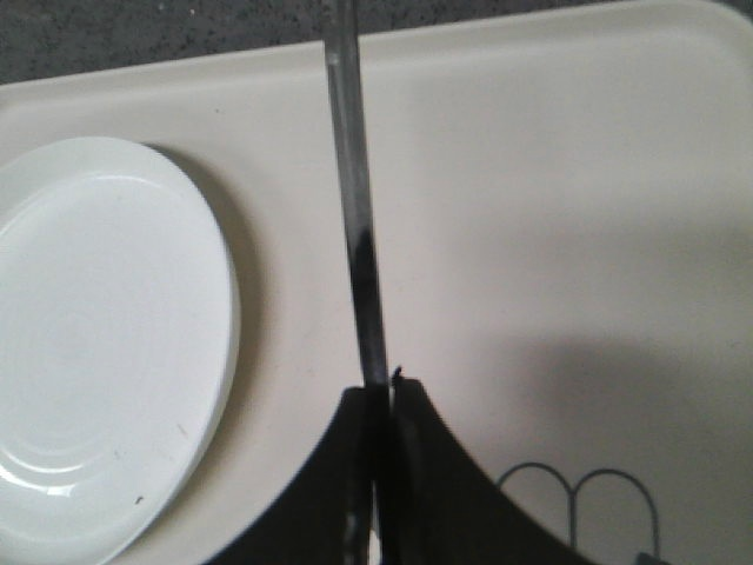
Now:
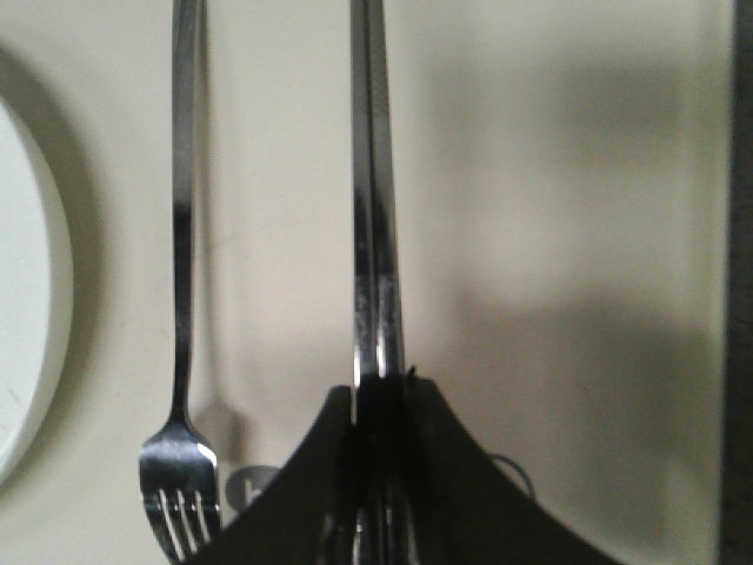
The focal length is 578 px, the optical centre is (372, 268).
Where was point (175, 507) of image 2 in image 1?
hidden
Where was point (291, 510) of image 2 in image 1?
on the gripper
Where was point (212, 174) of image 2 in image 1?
hidden
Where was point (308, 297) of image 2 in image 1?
[436, 336]
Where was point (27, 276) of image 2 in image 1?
[200, 328]
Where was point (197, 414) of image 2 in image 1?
hidden
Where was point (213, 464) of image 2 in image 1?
hidden
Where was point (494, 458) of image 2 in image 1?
[618, 477]
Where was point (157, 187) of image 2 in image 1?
[309, 253]
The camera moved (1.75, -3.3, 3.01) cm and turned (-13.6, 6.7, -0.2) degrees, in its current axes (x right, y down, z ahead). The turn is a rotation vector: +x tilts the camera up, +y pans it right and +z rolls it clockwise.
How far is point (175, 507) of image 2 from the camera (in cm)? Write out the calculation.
In image 1: hidden, so can't triangulate
Depth ≈ 16.4 cm
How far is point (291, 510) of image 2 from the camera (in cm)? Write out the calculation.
In image 1: it moves with the camera, so can't triangulate
Depth ≈ 7.2 cm
